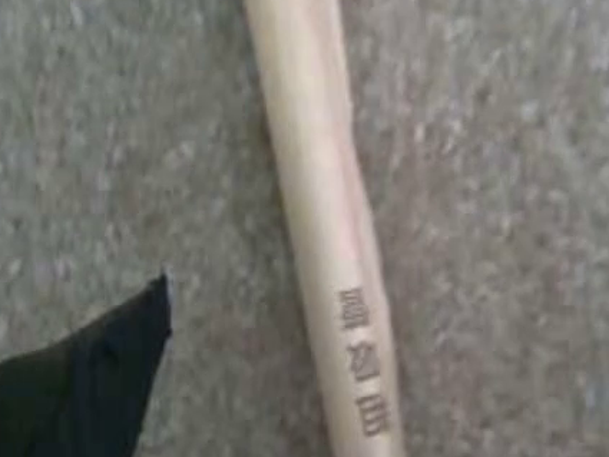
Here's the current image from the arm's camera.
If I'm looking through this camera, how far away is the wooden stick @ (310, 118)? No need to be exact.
14 centimeters
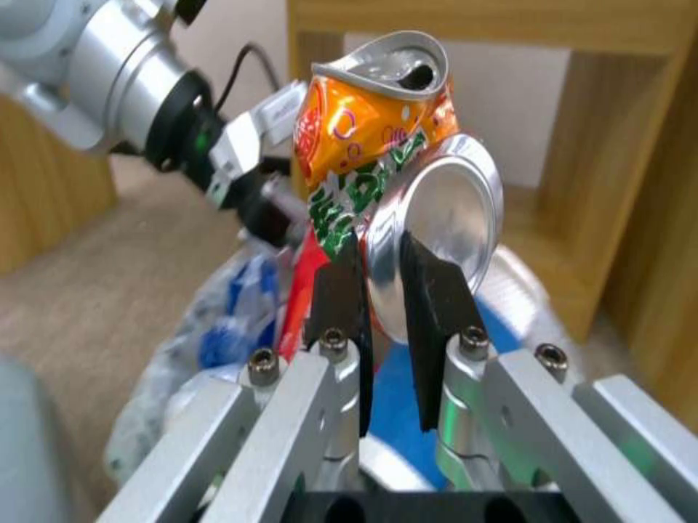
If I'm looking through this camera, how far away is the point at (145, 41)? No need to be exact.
23 centimeters
